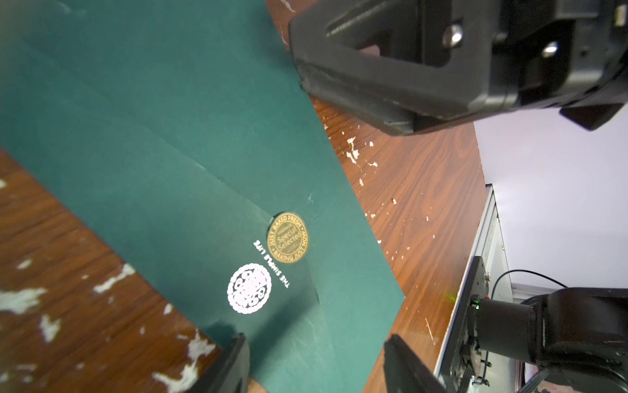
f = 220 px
Looking from the green envelope in the image, is the round gold seal up or down?
Answer: down
Gripper needs to line up with the round gold seal. Right or left?
Answer: left
Which way do you shift the gripper sideways to widen the gap between it and the green envelope?
Answer: right
